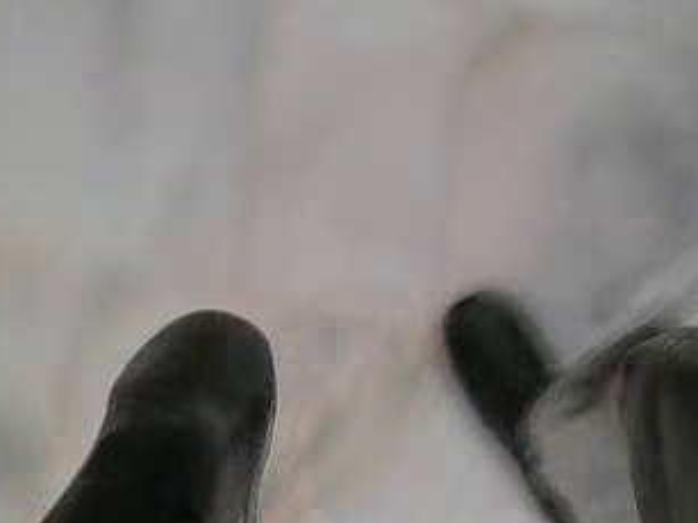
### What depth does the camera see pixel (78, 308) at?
Approximately 26.9 in.

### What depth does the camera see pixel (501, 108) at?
About 26.5 in from the camera.

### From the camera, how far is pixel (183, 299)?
That's 26.7 in.

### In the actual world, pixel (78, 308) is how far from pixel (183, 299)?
Approximately 3.1 in.

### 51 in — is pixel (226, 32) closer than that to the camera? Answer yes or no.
Yes.

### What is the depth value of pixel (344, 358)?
The camera is 26.3 in from pixel (344, 358).

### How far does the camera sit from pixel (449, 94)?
Looks like 26.5 in.

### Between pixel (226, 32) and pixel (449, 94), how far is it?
Around 6.6 in.

